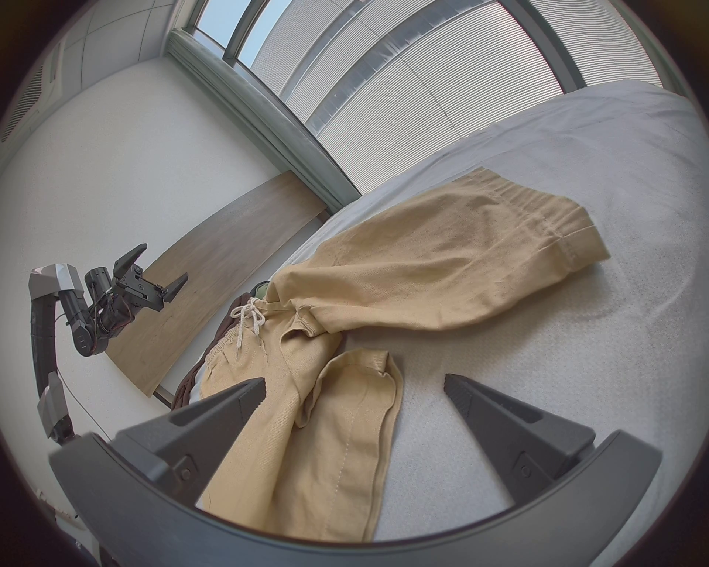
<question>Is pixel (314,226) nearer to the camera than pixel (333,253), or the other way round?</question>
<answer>pixel (333,253)</answer>
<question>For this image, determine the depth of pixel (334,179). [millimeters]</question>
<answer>around 1135 mm</answer>
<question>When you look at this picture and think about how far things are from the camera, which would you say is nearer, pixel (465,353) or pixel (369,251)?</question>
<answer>pixel (465,353)</answer>
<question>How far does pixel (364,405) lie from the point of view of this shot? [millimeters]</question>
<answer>around 93 mm</answer>
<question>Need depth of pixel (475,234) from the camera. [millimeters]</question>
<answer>around 129 mm</answer>
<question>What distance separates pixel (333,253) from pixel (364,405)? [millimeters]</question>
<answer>around 215 mm</answer>
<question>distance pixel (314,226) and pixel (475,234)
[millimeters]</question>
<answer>around 1218 mm</answer>
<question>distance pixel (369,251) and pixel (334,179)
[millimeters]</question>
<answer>around 1122 mm</answer>
